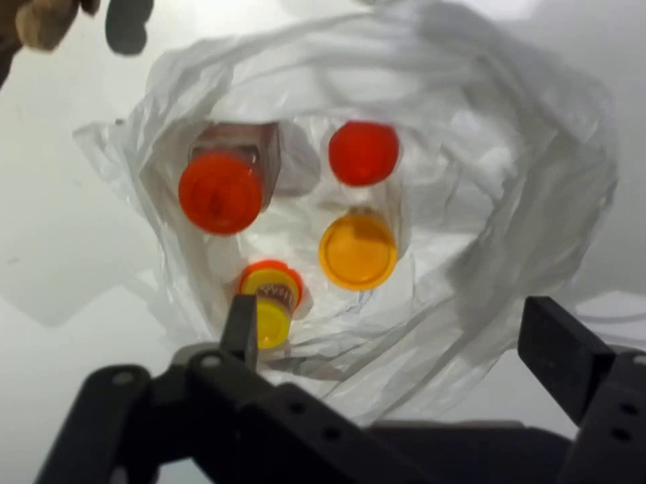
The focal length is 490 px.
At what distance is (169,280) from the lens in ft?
1.066

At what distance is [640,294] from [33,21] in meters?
0.449

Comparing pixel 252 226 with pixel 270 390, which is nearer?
pixel 270 390

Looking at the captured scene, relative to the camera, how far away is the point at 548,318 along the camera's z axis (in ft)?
0.478

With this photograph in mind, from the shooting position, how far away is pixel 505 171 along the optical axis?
34.5cm

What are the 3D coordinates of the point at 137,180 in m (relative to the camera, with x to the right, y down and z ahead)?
(-0.109, -0.036, 0.286)

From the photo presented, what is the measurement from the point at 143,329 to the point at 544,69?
0.358 metres

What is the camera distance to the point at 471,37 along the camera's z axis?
24.2cm

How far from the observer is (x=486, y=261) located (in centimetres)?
37.5

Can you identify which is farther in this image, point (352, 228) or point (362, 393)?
point (362, 393)

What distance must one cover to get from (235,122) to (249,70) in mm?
35

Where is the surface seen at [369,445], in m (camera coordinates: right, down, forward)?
(0.008, 0.033, 0.081)

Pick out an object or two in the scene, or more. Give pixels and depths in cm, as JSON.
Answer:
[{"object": "white plastic bag", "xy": [561, 128], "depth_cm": 26.4}]

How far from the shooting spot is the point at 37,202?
1.222 feet

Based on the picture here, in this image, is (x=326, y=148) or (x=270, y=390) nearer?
(x=270, y=390)

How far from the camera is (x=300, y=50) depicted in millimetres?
262

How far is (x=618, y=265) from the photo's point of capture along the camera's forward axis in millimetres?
390

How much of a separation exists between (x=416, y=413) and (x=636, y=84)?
259 millimetres
